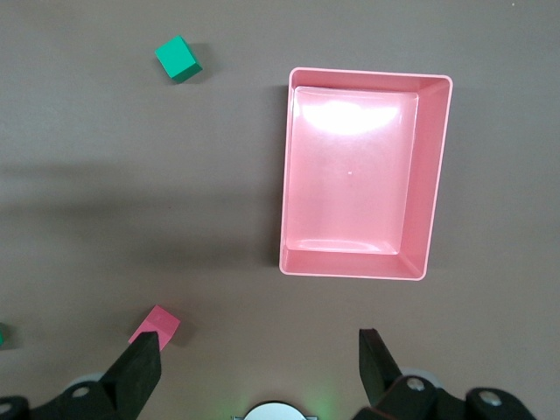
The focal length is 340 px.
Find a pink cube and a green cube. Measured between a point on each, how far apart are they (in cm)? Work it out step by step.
Pink cube: pixel (160, 321), depth ≈ 62.6 cm
Green cube: pixel (176, 56), depth ≈ 53.6 cm
Difference in the image plane ≈ 45.5 cm
Depth difference = 62.6 − 53.6 = 9.0 cm
Total distance = √(difference in the image plane² + depth difference²) = √(45.5² + 9.0²) = 46.4 cm
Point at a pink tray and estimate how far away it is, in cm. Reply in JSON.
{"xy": [366, 130], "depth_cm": 60.4}
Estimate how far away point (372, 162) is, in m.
0.61
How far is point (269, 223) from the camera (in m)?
0.64
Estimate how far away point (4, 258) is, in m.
0.65
